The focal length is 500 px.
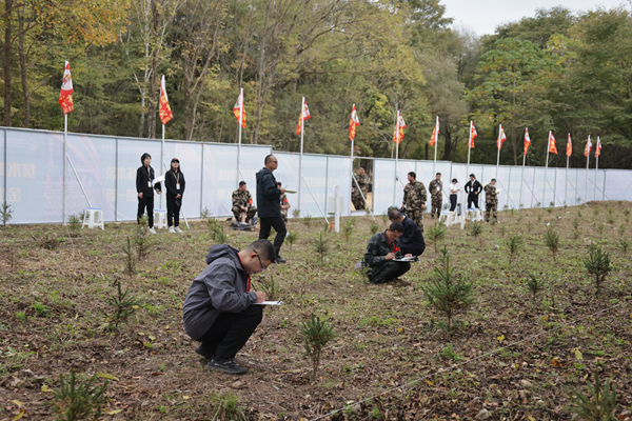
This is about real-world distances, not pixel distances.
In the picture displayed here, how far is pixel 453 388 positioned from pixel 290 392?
4.34 ft

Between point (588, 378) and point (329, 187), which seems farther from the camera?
point (329, 187)

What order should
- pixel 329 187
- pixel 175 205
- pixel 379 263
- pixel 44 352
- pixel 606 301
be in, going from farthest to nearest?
pixel 329 187 > pixel 175 205 > pixel 379 263 > pixel 606 301 > pixel 44 352

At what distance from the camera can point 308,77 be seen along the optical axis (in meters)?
34.2

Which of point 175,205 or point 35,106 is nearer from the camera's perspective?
point 175,205

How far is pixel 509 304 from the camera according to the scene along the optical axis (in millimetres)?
6648

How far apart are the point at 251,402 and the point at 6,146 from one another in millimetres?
11600

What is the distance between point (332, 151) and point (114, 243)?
24.4 meters

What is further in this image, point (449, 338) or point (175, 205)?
point (175, 205)

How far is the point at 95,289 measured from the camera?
21.7ft

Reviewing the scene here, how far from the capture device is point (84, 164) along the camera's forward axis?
1359cm

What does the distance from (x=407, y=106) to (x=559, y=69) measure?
13.8 m

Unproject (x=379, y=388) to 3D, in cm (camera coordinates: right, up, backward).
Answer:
(52, -147, -411)

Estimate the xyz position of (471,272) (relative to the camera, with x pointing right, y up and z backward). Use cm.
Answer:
(275, -109, -887)

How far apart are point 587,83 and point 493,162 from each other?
1267 centimetres

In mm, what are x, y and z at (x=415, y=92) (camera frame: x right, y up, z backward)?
(7727, 9198, -38875)

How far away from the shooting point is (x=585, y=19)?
1617 inches

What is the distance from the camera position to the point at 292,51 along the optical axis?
2614 centimetres

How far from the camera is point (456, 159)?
54844 millimetres

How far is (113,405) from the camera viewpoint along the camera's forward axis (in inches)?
143

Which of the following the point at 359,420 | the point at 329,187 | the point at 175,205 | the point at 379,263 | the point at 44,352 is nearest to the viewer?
the point at 359,420

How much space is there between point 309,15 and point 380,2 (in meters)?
3.93

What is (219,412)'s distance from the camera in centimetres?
345
